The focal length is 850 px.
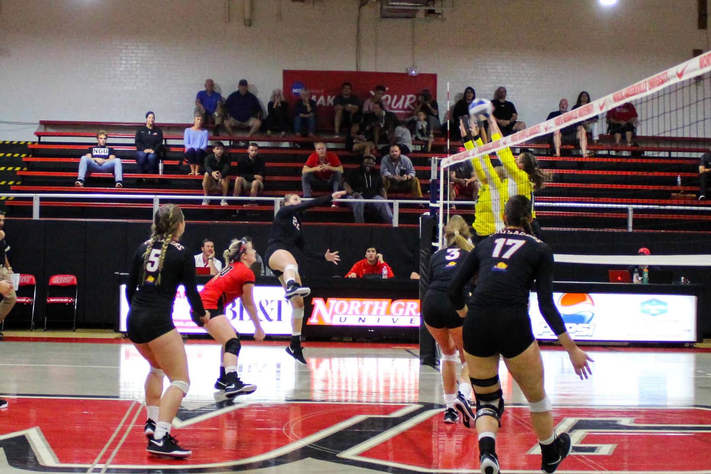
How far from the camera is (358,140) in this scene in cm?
1991

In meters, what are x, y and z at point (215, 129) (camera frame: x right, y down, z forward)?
(-3.43, -2.64, 20.95)

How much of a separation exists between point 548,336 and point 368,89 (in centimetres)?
1006

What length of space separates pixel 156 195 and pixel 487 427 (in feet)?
42.0

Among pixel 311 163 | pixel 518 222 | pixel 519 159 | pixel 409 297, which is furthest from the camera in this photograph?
pixel 311 163

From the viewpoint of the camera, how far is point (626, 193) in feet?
61.4

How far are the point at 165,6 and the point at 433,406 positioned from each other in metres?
16.8

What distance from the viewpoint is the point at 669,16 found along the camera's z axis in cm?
2294

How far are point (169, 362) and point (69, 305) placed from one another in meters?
10.5

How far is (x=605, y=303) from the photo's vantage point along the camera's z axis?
1411 cm

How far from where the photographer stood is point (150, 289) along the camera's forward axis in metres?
5.87

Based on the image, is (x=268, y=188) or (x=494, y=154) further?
(x=268, y=188)

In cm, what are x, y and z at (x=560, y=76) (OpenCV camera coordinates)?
(549, -429, 2279)

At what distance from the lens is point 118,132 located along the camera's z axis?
2165 centimetres

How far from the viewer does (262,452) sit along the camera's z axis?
6038mm

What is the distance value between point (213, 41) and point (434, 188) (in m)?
12.6

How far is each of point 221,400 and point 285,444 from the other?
1.92 metres

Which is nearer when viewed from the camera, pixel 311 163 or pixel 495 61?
pixel 311 163

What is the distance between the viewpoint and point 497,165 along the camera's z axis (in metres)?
10.2

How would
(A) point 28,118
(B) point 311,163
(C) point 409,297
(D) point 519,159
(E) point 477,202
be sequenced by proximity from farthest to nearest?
1. (A) point 28,118
2. (B) point 311,163
3. (C) point 409,297
4. (E) point 477,202
5. (D) point 519,159

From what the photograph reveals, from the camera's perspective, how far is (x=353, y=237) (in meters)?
15.6

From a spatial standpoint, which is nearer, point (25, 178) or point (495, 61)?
point (25, 178)

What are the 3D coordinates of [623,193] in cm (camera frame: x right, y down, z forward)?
(589, -95, 1874)
